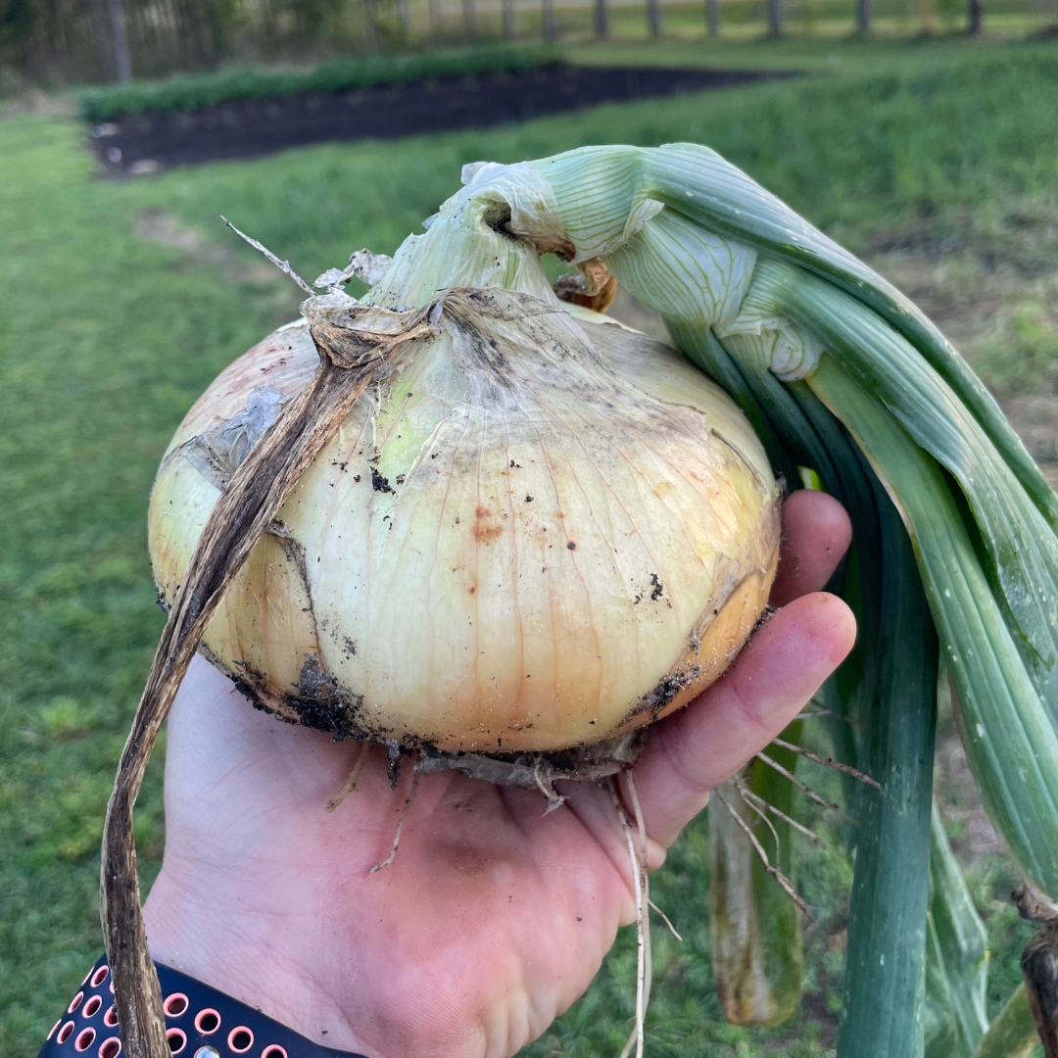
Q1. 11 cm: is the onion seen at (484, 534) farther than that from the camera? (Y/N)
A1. Y

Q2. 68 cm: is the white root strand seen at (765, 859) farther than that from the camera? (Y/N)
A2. N

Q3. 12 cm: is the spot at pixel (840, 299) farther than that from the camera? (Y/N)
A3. Y

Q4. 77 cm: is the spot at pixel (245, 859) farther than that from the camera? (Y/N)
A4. N

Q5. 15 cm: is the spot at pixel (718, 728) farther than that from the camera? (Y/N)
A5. Y

